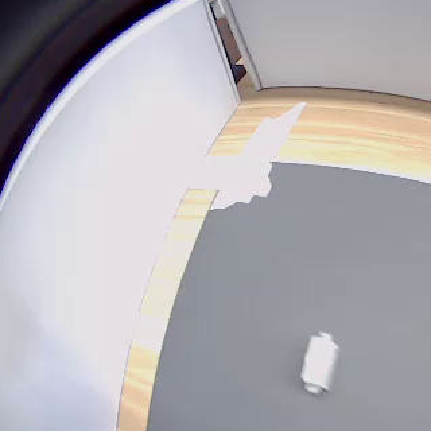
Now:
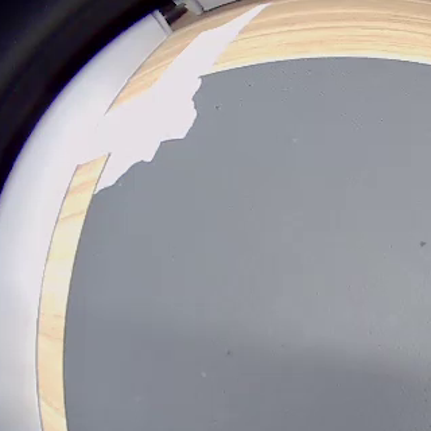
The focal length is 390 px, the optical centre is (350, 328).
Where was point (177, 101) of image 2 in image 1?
[256, 171]
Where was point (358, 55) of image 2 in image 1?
[348, 167]
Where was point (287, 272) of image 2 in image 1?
[307, 260]
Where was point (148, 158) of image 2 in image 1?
[246, 201]
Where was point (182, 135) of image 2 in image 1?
[264, 195]
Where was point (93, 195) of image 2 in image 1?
[209, 210]
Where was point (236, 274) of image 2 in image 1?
[288, 259]
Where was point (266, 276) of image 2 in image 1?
[299, 261]
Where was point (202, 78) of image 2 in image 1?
[273, 164]
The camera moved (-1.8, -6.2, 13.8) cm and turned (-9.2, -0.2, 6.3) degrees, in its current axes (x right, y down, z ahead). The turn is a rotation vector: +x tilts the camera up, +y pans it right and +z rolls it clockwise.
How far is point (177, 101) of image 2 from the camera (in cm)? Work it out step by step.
Same point in image 1: (256, 171)
Lens distortion: too large to triangulate
Depth by eye ~ 9.3 cm
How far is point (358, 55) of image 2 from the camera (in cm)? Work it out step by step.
Same point in image 1: (348, 167)
Lens distortion: too large to triangulate
Depth by eye ~ 8.6 cm
